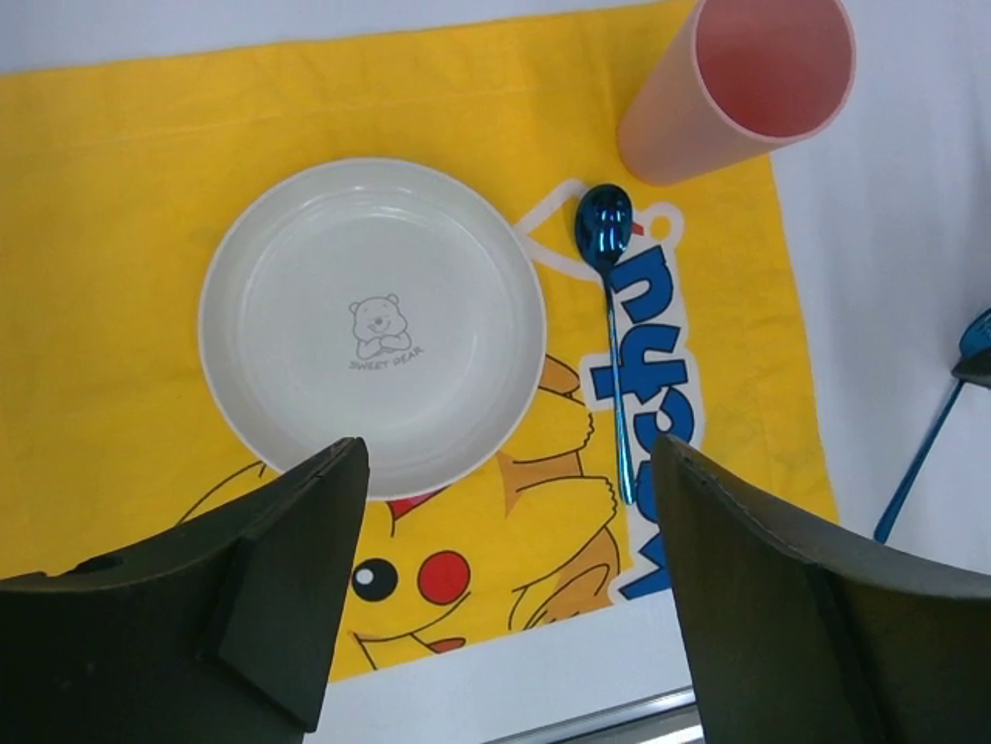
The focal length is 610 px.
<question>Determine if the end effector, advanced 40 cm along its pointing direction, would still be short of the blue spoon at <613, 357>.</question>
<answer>No.</answer>
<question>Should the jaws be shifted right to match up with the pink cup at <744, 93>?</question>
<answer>Yes.</answer>
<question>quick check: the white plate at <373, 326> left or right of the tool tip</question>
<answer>Left.</answer>
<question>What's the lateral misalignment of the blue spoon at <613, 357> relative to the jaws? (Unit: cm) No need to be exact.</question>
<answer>7 cm to the right.</answer>
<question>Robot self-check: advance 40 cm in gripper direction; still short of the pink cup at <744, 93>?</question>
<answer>No.</answer>
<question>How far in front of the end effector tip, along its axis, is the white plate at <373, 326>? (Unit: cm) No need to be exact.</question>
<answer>18 cm.</answer>
